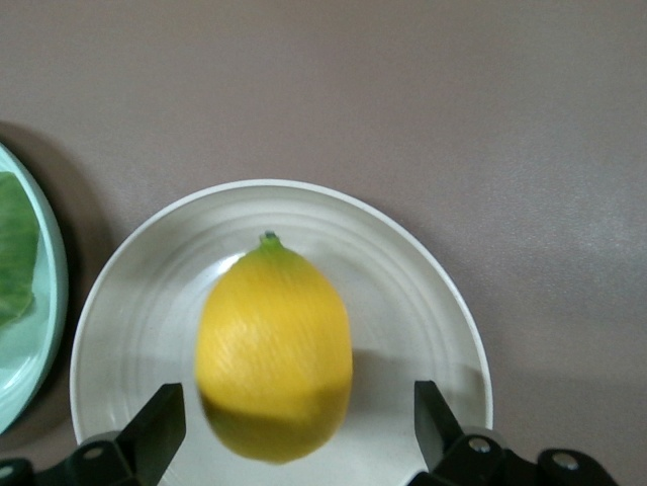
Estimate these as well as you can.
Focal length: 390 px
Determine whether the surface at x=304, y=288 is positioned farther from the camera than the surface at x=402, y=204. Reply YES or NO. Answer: NO
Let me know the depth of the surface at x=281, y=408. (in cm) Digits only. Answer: 12.9
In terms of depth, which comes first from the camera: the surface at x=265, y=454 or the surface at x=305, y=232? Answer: surface at x=265, y=454
